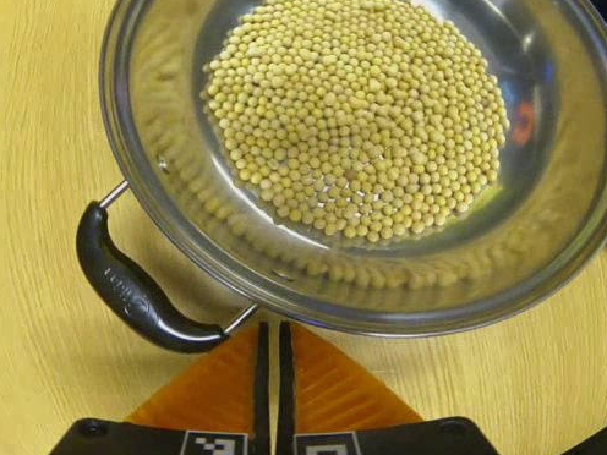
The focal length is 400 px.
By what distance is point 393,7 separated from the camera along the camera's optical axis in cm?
20.4

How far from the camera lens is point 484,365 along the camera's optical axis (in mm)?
201

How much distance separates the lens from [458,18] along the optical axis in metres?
0.203

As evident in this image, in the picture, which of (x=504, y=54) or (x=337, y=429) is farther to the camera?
(x=504, y=54)

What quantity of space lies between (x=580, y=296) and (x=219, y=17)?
298 millimetres

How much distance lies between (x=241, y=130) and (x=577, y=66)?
0.203 m

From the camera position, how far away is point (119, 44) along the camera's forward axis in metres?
0.139

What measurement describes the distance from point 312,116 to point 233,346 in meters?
0.136

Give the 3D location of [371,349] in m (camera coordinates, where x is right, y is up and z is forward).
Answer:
(0.036, -0.075, 0.199)

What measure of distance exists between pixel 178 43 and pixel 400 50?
5.06 inches

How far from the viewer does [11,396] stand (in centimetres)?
18.2

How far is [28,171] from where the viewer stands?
202 mm

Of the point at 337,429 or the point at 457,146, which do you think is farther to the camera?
the point at 457,146

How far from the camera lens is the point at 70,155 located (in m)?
0.205

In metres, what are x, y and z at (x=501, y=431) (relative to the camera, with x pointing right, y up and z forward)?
(0.125, -0.153, 0.195)

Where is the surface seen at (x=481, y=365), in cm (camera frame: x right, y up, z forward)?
(10.3, -9.5, 20.1)

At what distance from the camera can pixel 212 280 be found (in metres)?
0.199

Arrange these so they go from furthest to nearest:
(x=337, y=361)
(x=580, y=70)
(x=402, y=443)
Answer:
(x=580, y=70) → (x=337, y=361) → (x=402, y=443)

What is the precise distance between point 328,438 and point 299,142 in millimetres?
161

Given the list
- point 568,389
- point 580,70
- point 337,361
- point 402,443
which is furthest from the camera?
point 568,389

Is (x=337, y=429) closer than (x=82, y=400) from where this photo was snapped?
Yes

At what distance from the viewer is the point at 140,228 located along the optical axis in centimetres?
20.1

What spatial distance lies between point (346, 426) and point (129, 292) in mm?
105
